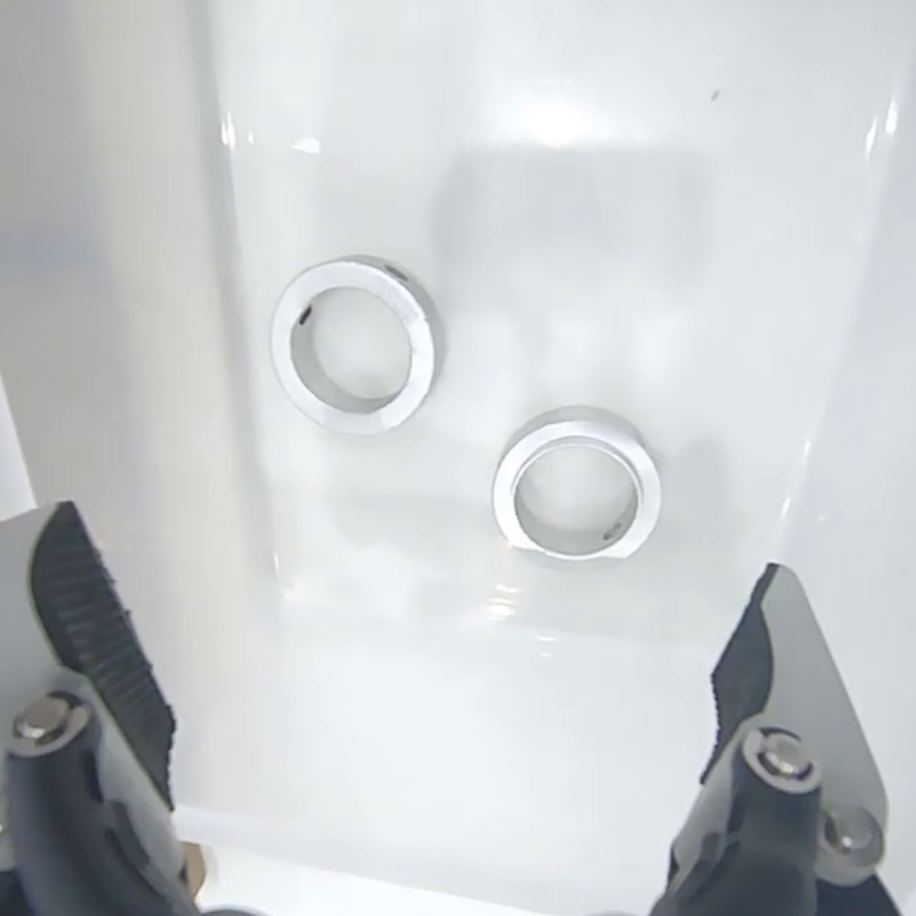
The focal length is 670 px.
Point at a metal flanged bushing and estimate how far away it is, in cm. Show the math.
Position in the image: (347, 410)
Opposite edges: (355, 257), (355, 433)
Span in the image = 433 - 257 = 176 px
Physical span ~ 4.9 cm
Distance from the camera = focal length * physical span / span in the image = 670 * 4.9 / 176 = 18.7 cm
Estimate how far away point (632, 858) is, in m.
0.28
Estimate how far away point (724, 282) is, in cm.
17.3
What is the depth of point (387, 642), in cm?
25.3
